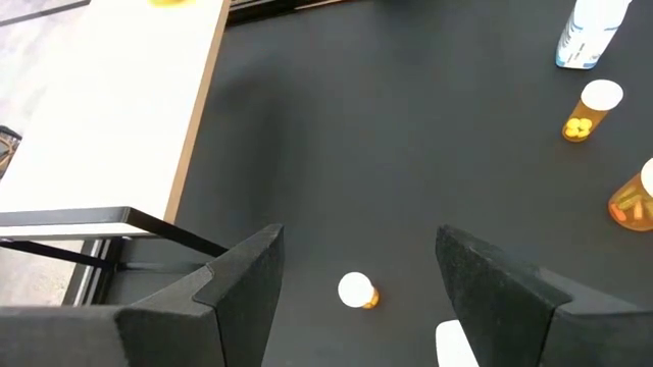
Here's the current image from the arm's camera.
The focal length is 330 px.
The sideways and vertical offset from the gripper's axis to the white bottle at 597,14 is 23.1 centimetres to the right and 10.1 centimetres up.
In the tool frame, the up-or-down offset from the tool line to the white cap at 354,286 is 11.0 centimetres down.
The white bottle at 597,14 lies ahead of the gripper tips, along the gripper axis, by 23.6 centimetres.
